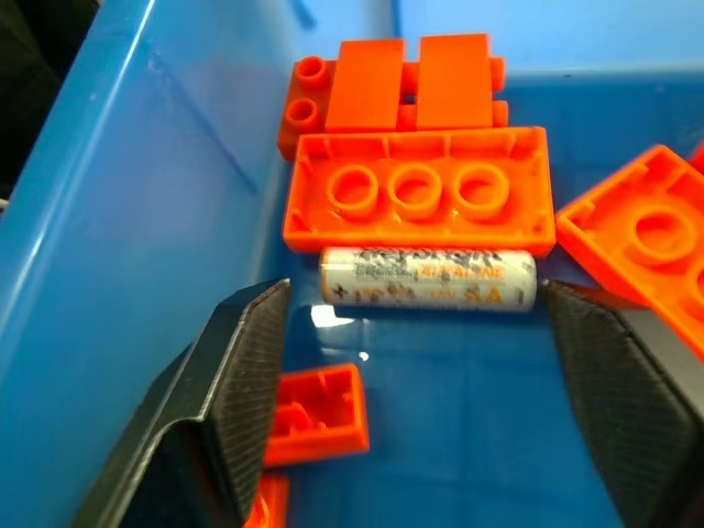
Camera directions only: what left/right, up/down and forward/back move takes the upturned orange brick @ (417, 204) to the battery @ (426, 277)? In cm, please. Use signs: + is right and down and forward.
(+0.1, +1.9, -0.7)
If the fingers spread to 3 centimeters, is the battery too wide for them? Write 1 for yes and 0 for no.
0
